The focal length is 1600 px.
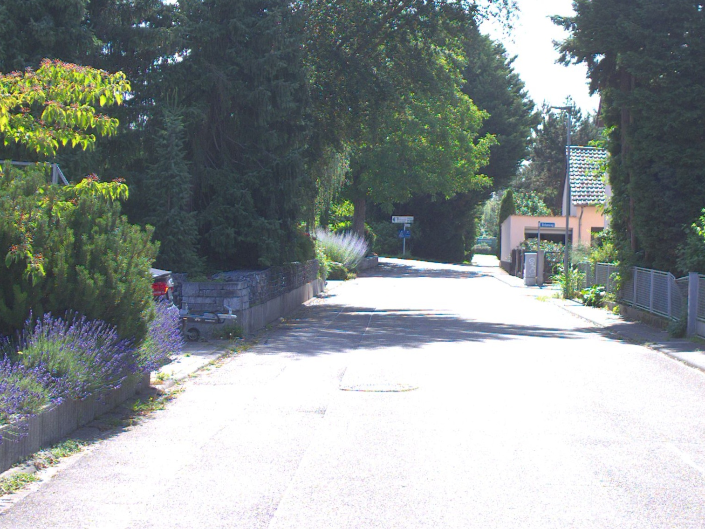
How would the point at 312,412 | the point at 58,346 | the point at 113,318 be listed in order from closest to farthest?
1. the point at 58,346
2. the point at 113,318
3. the point at 312,412

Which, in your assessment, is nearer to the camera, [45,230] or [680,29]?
[45,230]

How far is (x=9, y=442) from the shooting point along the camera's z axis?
947 cm

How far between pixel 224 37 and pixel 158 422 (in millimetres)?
16609

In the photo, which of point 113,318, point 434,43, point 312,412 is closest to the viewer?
point 113,318

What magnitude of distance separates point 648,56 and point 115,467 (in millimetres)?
22889

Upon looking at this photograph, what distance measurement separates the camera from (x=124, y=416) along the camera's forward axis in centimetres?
1259

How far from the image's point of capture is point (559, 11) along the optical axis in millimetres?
33250

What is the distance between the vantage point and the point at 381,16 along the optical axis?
105 feet

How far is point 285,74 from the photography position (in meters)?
28.7

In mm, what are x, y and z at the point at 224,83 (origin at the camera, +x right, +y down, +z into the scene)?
(-2240, -3143, 27980)

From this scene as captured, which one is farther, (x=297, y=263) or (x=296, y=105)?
(x=297, y=263)

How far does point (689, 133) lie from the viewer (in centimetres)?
3114

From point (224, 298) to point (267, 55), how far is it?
630 cm

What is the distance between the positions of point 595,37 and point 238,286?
12582 mm

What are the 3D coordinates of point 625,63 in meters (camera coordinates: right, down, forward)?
(5.99, -4.37, 34.99)

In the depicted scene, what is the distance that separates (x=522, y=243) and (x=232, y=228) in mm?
47539

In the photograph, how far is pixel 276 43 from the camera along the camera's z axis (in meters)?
28.0

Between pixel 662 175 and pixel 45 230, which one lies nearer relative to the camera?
pixel 45 230

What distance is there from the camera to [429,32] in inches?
1312

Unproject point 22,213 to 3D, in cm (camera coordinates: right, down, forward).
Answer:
(-253, -39, 1227)

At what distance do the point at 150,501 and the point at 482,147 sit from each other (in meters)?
68.7

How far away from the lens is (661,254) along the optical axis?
33215mm
